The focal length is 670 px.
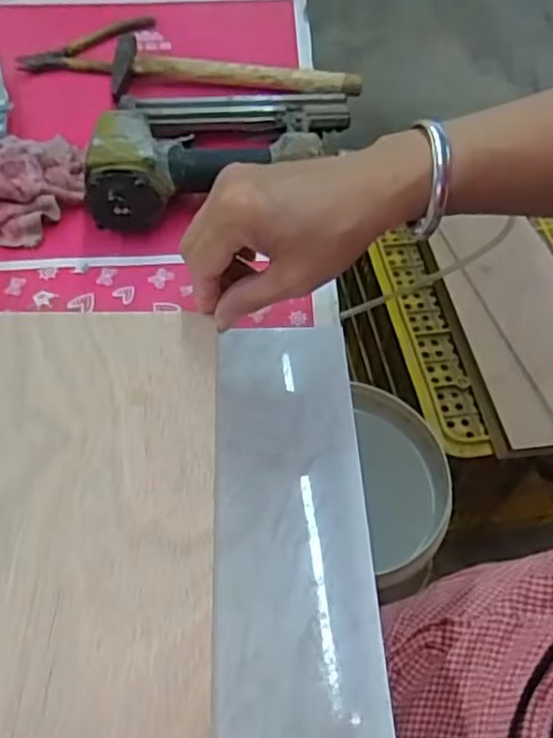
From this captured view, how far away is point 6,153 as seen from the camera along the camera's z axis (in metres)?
0.578

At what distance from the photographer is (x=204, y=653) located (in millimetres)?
294

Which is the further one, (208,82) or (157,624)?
(208,82)

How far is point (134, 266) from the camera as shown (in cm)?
55.2

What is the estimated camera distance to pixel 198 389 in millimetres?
378

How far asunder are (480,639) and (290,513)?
0.141 metres

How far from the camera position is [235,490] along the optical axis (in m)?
0.422

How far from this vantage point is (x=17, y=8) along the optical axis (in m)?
0.809

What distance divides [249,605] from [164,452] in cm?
10.7

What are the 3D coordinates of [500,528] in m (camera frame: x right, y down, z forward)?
(0.372, 0.268, 1.120)

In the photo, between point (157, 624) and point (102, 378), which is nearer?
point (157, 624)

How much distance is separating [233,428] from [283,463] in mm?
42

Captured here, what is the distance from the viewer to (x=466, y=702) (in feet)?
1.301

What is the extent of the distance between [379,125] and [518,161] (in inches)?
70.24

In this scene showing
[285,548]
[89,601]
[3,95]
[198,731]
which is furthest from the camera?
[3,95]

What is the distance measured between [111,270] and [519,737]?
42.9 centimetres

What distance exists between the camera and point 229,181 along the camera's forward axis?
1.163ft

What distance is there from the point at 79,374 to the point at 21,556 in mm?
108

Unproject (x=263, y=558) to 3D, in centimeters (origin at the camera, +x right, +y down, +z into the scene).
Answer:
(-0.8, 11.5, 39.9)

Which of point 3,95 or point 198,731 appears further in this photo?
point 3,95

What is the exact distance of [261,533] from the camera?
0.408 m

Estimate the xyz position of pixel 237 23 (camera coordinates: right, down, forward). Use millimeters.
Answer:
(-49, -415, 835)

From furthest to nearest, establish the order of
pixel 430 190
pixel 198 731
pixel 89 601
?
pixel 430 190
pixel 89 601
pixel 198 731
